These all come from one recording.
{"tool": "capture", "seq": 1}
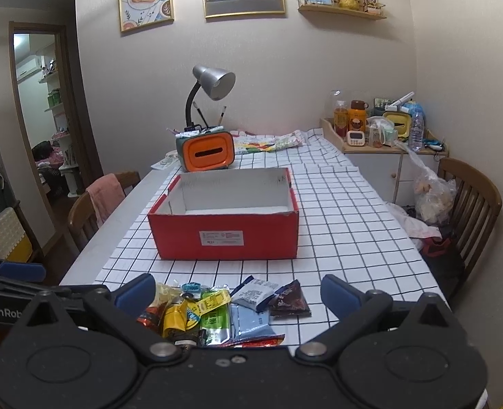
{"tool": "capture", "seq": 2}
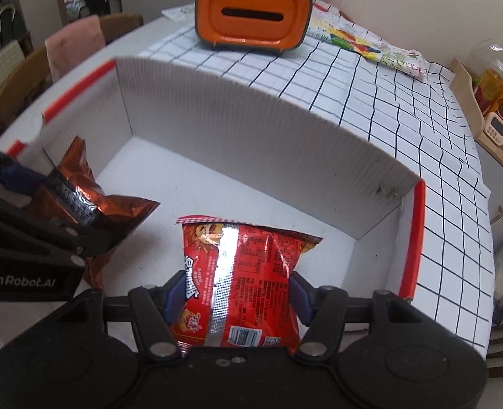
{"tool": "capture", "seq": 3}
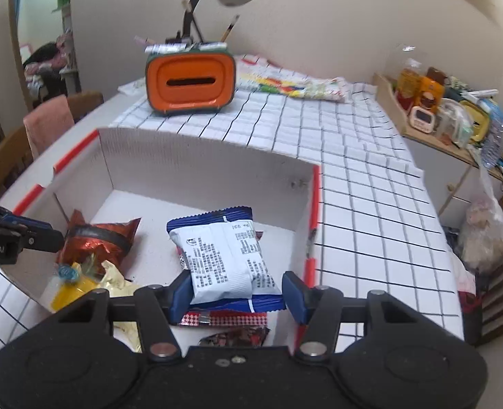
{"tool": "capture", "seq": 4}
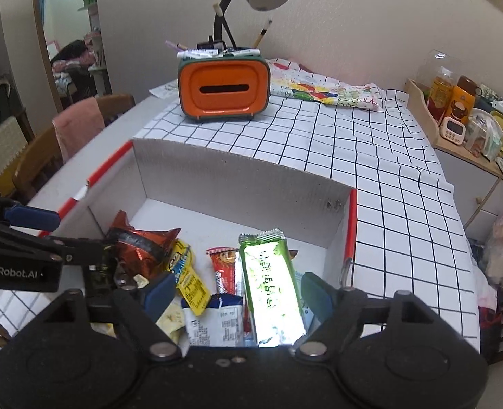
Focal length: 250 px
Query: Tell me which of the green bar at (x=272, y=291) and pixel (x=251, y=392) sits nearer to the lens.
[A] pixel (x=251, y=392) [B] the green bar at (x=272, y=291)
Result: [A]
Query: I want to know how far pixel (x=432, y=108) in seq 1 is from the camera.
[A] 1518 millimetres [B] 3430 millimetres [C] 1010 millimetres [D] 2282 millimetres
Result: [C]
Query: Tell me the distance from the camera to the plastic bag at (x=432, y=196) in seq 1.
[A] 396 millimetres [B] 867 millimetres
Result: [B]
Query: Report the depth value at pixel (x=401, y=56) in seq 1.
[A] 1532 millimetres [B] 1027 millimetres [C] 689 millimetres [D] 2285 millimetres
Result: [B]
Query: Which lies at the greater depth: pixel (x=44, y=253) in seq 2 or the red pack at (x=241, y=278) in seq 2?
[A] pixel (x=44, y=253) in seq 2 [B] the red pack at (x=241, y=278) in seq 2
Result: [B]
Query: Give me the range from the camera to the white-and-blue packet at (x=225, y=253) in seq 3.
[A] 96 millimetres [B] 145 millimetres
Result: [B]
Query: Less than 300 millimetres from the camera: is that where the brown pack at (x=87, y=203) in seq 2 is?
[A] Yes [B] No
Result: [A]
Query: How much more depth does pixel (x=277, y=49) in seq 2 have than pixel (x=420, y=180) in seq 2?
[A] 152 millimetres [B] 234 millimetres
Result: [B]
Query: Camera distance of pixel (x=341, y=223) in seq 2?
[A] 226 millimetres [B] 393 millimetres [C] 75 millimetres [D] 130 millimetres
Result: [A]
